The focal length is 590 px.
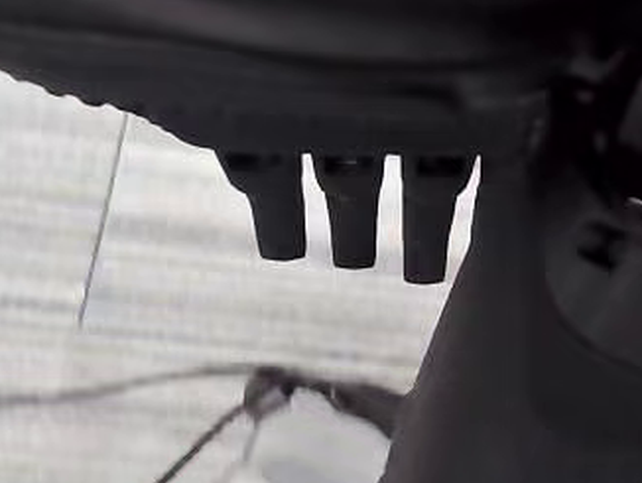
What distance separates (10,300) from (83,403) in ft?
0.407

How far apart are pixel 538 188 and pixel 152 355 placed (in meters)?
0.581

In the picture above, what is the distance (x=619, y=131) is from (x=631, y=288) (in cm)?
1.7

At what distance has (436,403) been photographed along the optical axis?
0.310 feet

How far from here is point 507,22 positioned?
2.06 inches

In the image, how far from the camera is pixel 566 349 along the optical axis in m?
0.070

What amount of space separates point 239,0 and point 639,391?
60 millimetres

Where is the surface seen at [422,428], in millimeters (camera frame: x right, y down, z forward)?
(17, 32, 99)

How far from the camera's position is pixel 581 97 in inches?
2.44

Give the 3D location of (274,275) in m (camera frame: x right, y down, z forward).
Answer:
(-0.046, 0.035, 0.619)

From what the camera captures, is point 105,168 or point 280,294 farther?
point 105,168

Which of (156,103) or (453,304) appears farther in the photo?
(453,304)

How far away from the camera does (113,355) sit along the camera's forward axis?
0.607 metres

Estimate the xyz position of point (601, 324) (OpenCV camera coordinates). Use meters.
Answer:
(0.033, 0.010, 0.065)

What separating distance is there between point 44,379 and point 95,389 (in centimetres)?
4.8

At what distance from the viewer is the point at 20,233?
2.117ft

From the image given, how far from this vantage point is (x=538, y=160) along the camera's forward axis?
0.226ft

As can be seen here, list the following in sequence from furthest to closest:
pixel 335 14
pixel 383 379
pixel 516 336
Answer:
pixel 383 379
pixel 516 336
pixel 335 14

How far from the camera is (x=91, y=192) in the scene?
25.70 inches

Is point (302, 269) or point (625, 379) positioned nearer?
point (625, 379)

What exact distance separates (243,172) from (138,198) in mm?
570

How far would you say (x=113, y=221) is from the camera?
643mm

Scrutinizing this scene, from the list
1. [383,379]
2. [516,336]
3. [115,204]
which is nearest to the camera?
[516,336]
